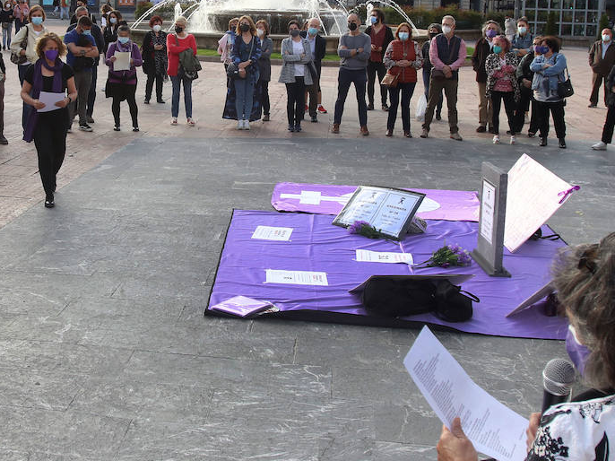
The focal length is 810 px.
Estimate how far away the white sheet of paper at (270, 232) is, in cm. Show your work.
Opposite edges: (253, 232), (291, 235)
Actual size across the view ≈ 35.1 cm
Size in pixels = √((291 − 253)² + (235 − 232)²) = 38 px
Depth = focal length × actual size ÷ size in pixels = 810 × 35.1 ÷ 38 = 748.2 cm
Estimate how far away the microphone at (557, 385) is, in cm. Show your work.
Opposite edges: (569, 360), (542, 411)
Actual size across the view ≈ 17.0 cm
Size in pixels = √((569 − 542)² + (411 − 360)²) = 58 px
Depth = focal length × actual size ÷ size in pixels = 810 × 17.0 ÷ 58 = 237.4 cm
